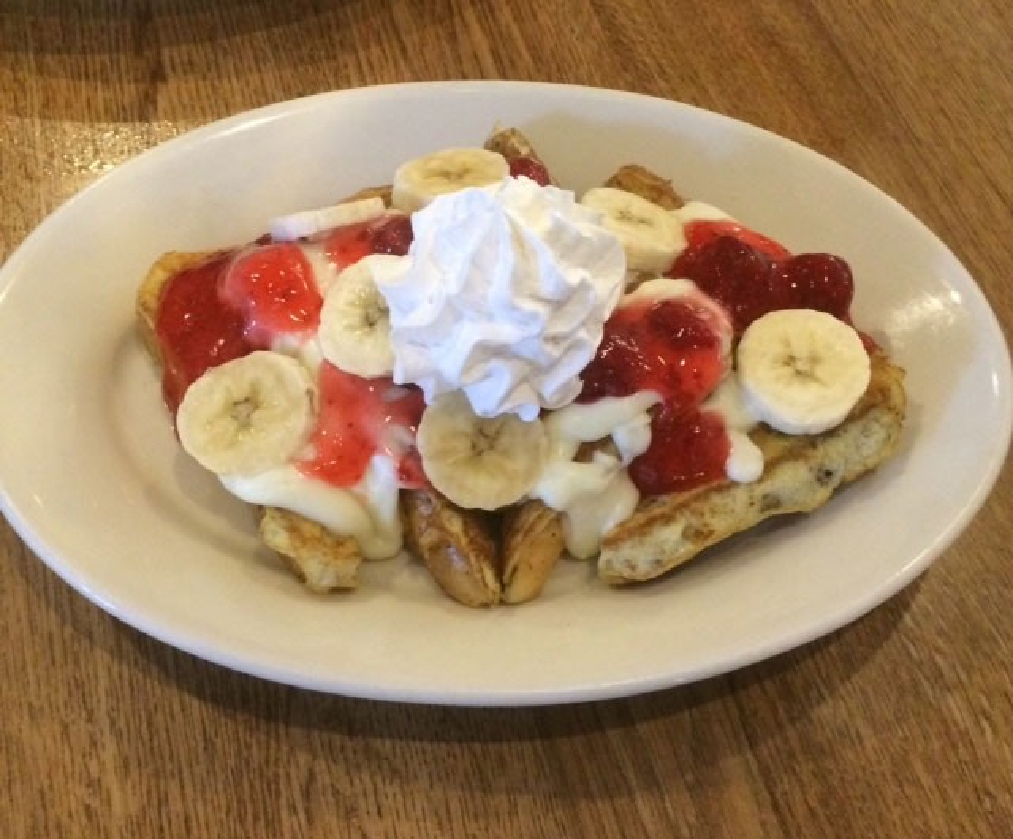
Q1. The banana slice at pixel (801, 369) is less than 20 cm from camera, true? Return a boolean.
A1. False

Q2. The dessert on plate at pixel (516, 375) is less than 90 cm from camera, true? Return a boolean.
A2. True

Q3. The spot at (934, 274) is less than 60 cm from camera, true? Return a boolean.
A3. True

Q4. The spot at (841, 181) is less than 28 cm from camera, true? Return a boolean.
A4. False

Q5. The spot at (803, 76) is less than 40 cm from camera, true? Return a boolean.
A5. False

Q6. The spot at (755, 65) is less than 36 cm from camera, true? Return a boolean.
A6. False

